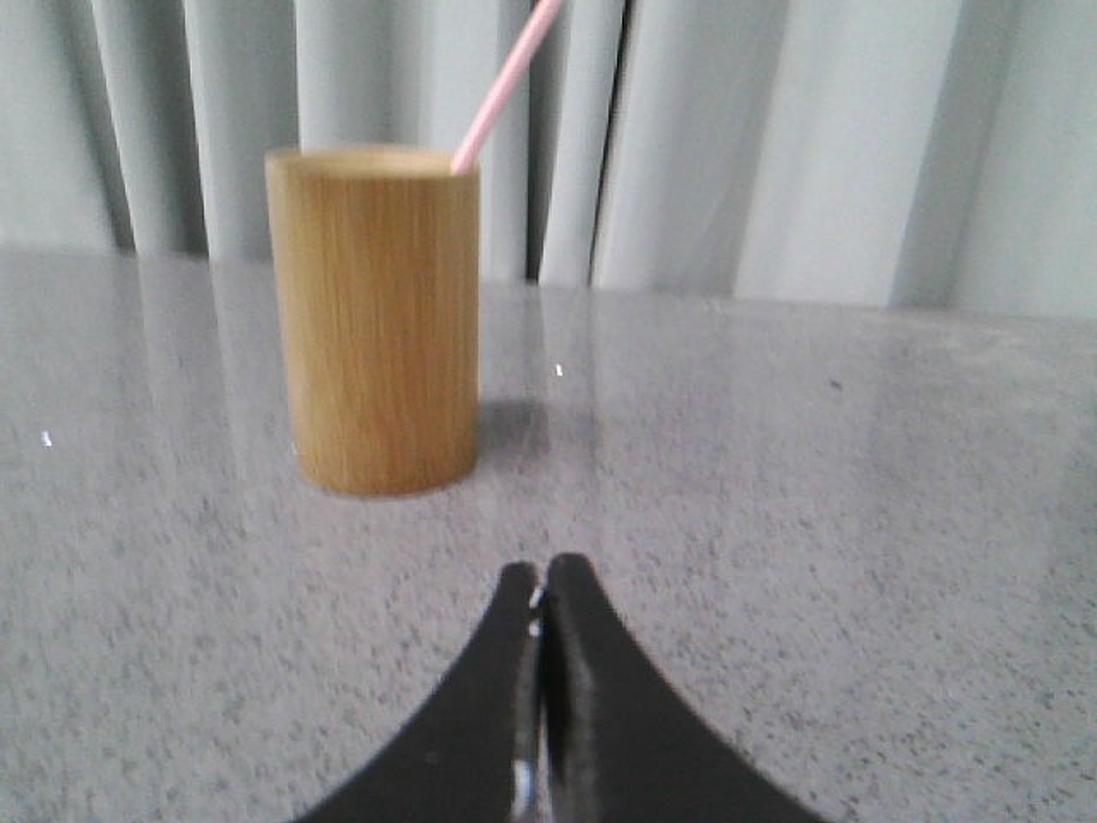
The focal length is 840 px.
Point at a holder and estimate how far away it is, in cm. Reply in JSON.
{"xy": [376, 342], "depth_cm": 32.0}
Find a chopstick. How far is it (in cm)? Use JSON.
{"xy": [503, 84], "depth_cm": 33.5}
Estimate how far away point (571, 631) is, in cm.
9.1
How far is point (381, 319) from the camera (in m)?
0.32
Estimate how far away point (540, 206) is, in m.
0.69
